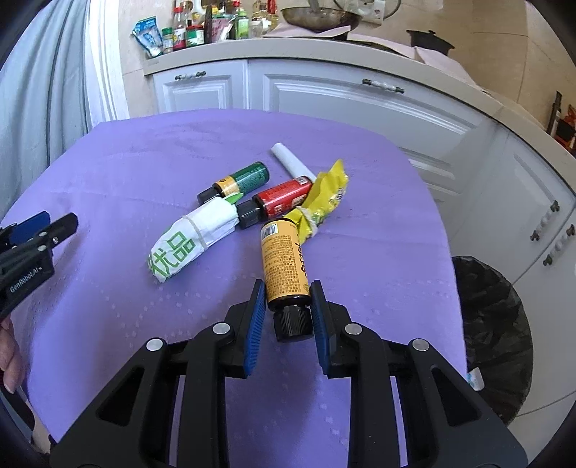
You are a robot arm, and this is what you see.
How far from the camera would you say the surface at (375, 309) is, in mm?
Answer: 131
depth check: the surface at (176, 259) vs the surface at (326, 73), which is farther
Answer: surface at (326, 73)
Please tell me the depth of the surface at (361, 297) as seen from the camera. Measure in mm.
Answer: 137
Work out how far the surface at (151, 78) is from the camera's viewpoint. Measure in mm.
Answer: 547
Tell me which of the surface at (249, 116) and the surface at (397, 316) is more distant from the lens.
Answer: surface at (249, 116)
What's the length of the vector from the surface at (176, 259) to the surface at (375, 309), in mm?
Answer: 132
